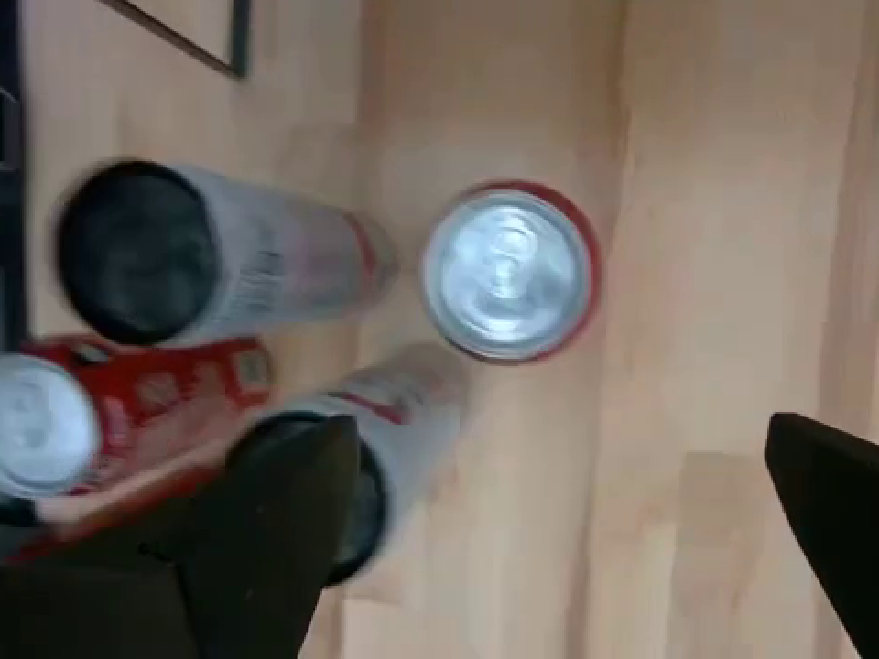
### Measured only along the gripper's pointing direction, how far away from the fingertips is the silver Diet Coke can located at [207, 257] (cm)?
About 7.5 cm along the axis.

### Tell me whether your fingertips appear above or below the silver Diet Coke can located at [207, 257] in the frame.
The fingertips appear below the silver Diet Coke can located at [207, 257] in the frame.

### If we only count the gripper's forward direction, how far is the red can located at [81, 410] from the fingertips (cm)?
Close to 9.6 cm.

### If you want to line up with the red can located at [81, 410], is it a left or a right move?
Hmm, left.

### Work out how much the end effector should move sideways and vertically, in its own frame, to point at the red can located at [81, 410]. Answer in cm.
Go 16.8 cm left and 4.7 cm down.

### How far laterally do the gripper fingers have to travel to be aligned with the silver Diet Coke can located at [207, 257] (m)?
Best guess: 0.100 m left.

